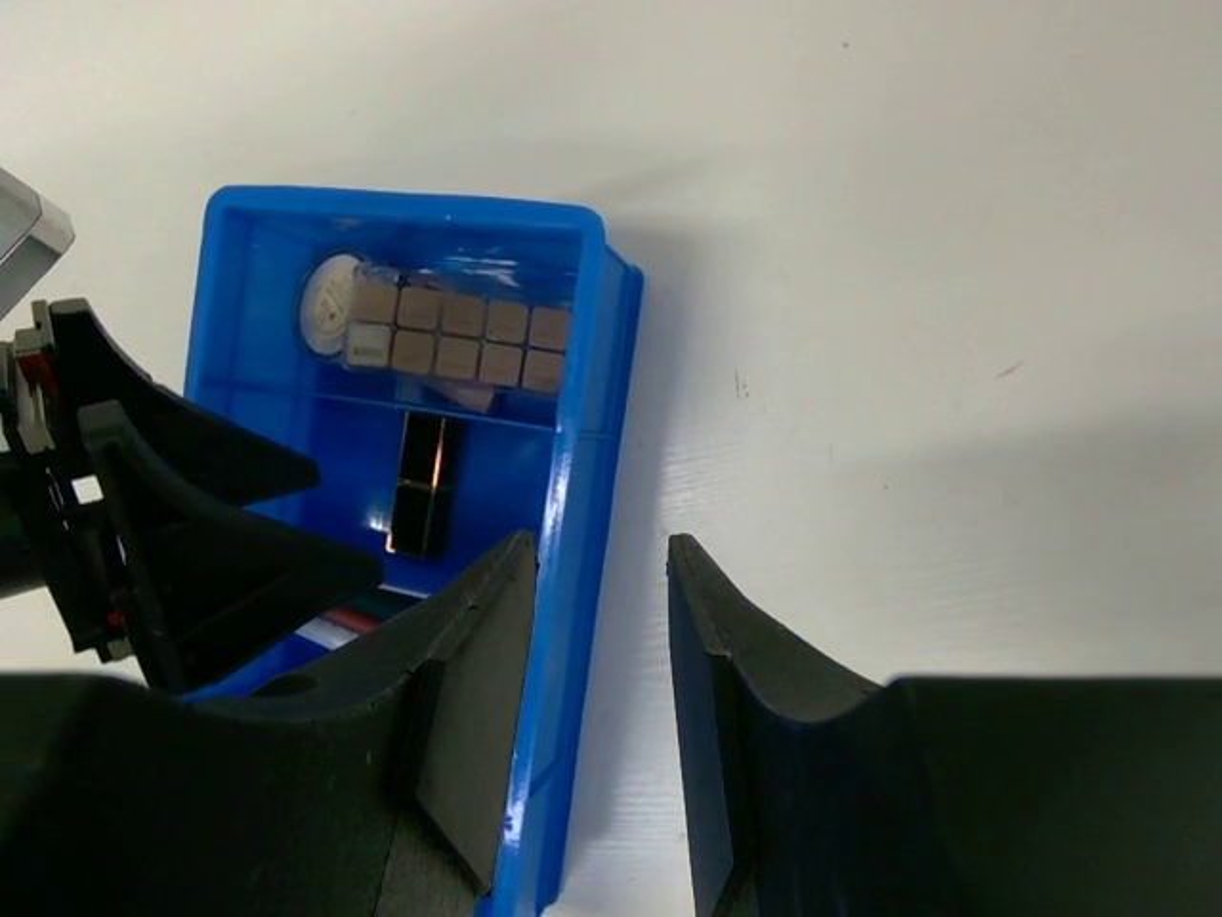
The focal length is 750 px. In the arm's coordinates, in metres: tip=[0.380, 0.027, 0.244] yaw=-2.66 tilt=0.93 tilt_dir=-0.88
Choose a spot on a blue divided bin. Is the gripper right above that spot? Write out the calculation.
Blue divided bin: at (554, 463)
Going straight down, the gripper lands at: (748, 506)
Gap right in the picture ≈ -0.066 m
Gap up in the picture ≈ 0.020 m
Picture right, in the arm's axes = (cos(yaw), sin(yaw)) = (cos(-2.66), sin(-2.66)) = (-0.886, -0.463)
Picture up, in the arm's axes = (-sin(yaw), cos(yaw)) = (0.463, -0.886)
Move = gap right × picture right + gap up × picture up = -0.066 × (-0.886, -0.463) + 0.020 × (0.463, -0.886) = (0.068, 0.013) m
New position = tip + move = (0.380, 0.027) + (0.068, 0.013) = (0.448, 0.040) m
Distance to move = √(0.068² + 0.013²) = 0.069 m
Lined up (within 0.02 m)? 0.069 ≥ 0.02, so no
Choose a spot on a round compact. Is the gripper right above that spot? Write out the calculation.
Round compact: at (329, 291)
Going straight down, the gripper lands at: (748, 506)
Gap right in the picture ≈ -0.209 m
Gap up in the picture ≈ 0.110 m
Picture right, in the arm's axes = (cos(yaw), sin(yaw)) = (cos(-2.66), sin(-2.66)) = (-0.886, -0.463)
Picture up, in the arm's axes = (-sin(yaw), cos(yaw)) = (0.463, -0.886)
Move = gap right × picture right + gap up × picture up = -0.209 × (-0.886, -0.463) + 0.110 × (0.463, -0.886) = (0.236, -0.001) m
New position = tip + move = (0.380, 0.027) + (0.236, -0.001) = (0.616, 0.026) m
Distance to move = √(0.236² + (-0.001)²) = 0.236 m
Lined up (within 0.02 m)? 0.236 ≥ 0.02, so no
